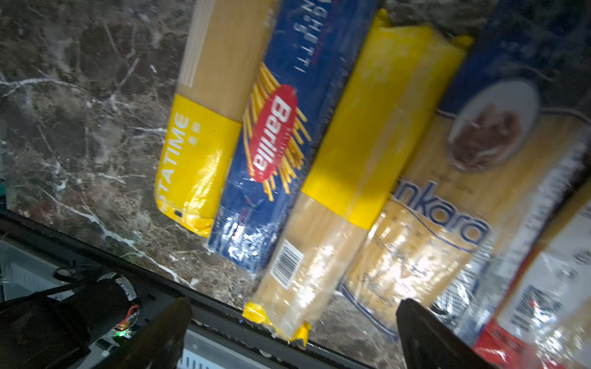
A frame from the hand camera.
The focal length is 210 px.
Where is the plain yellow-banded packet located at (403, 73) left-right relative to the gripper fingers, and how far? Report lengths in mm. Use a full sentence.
The arm's lateral step to align the jaws with the plain yellow-banded packet located at (403, 73) is 86mm right.
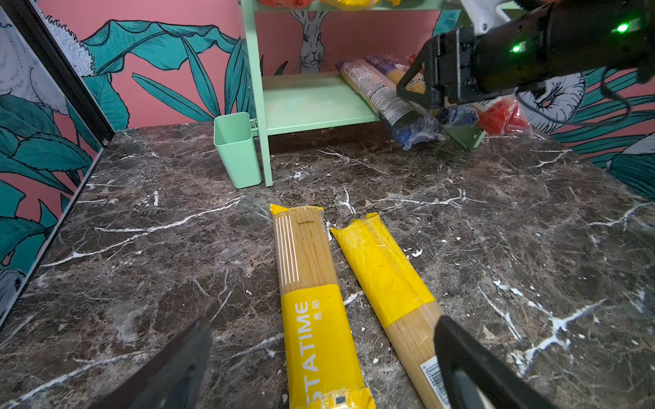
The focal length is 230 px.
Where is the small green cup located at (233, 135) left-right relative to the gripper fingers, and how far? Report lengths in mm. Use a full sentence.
The arm's lateral step to align the jaws with the small green cup located at (233, 135) is 164mm left.
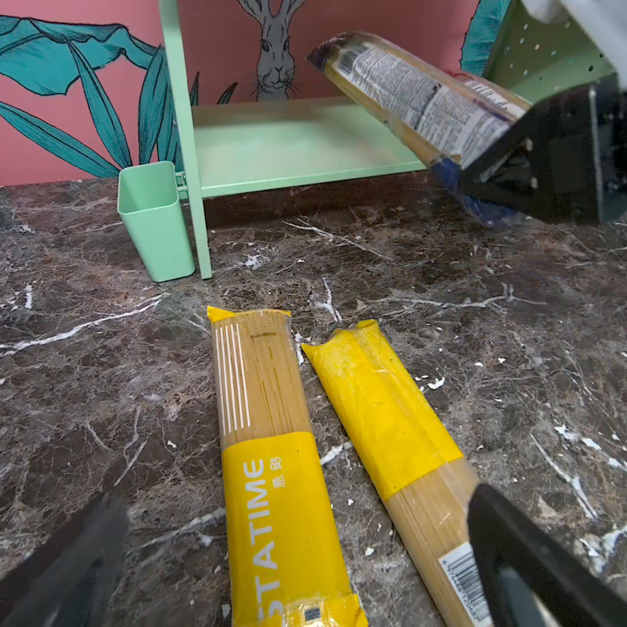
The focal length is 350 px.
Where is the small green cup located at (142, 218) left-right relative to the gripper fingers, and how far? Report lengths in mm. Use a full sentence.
The arm's lateral step to align the jaws with the small green cup located at (142, 218) is 150mm left.
